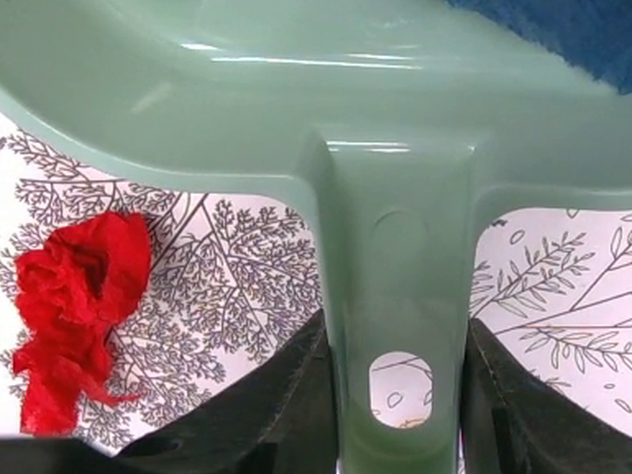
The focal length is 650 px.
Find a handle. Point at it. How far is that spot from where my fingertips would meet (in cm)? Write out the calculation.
Where the fingertips would meet: at (401, 329), depth: about 14.9 cm
Handle: at (396, 212), depth: about 10.9 cm
Ahead = object depth - fingertip depth = 10.9 - 14.9 = -4.0 cm
Right of the fingertips: about 0.0 cm
Down from the fingertips: about -2.5 cm
Straight-line distance = sqrt(ahead^2 + right^2 + down^2) = sqrt((-4.0)^2 + 0.0^2 + (-2.5)^2) = 4.7 cm
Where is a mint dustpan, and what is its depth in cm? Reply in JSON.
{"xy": [145, 4], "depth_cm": 11.7}
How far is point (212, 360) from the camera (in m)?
0.212
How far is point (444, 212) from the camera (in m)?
0.108
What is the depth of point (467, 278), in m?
0.113
